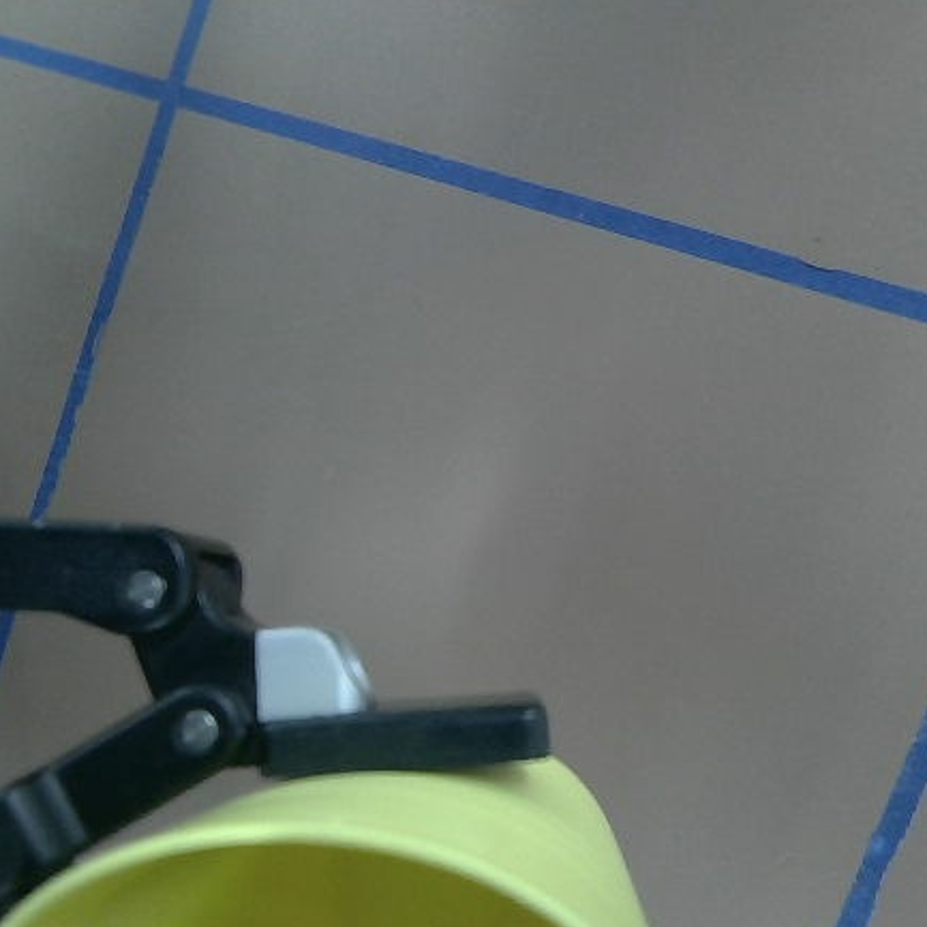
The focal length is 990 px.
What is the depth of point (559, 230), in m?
0.39
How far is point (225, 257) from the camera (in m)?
0.44
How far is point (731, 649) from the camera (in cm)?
36.8
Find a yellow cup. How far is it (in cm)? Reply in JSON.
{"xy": [322, 895], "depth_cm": 17.9}
